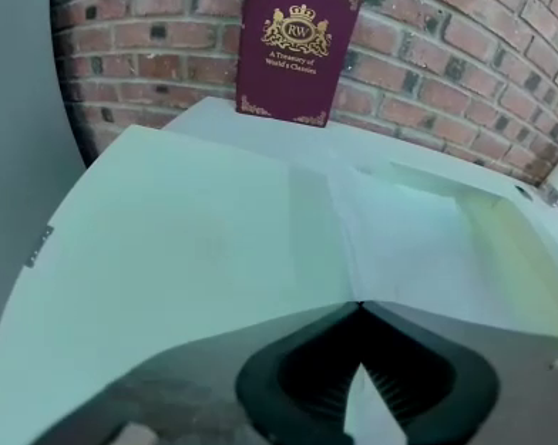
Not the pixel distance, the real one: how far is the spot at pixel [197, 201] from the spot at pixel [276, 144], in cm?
Just about 14.2 cm.
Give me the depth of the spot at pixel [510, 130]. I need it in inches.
10.2 in or so.
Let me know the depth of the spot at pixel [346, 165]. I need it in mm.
Depth: 282 mm.
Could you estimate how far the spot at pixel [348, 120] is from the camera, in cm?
It's about 35.6 cm away.
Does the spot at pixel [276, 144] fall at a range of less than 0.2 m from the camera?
nope
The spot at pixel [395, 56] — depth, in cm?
24.8 cm, roughly.
